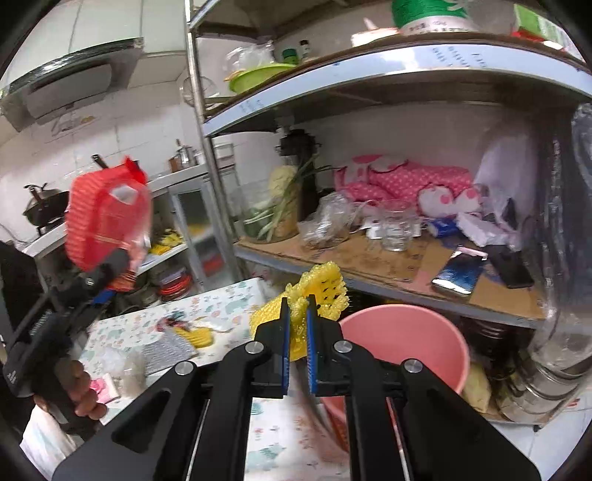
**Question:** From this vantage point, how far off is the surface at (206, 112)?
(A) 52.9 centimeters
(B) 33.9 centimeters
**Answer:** (A) 52.9 centimeters

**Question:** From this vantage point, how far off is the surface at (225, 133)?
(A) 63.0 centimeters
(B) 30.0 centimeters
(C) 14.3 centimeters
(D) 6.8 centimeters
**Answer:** (A) 63.0 centimeters

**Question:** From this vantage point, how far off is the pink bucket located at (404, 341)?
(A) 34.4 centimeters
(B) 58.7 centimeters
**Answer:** (A) 34.4 centimeters

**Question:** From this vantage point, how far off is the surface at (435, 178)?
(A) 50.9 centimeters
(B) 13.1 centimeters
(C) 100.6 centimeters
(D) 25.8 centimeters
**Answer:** (A) 50.9 centimeters

